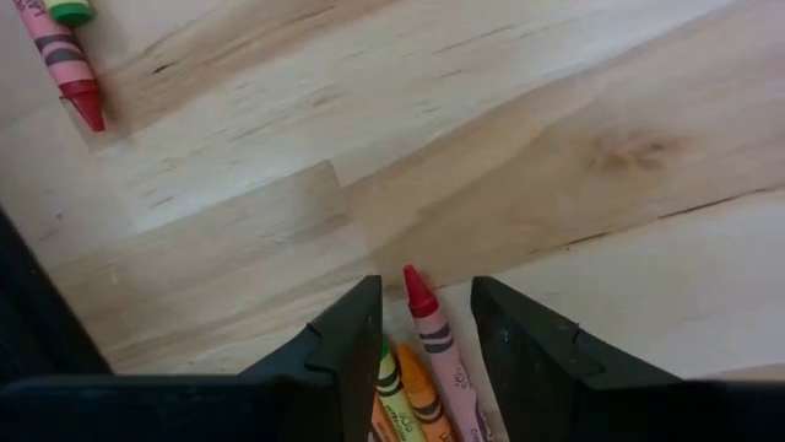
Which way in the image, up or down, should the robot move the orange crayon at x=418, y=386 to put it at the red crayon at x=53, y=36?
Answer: Up.
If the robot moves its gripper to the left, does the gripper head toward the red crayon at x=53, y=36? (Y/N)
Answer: Y.
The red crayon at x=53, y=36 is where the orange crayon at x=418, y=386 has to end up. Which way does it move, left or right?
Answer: Left.
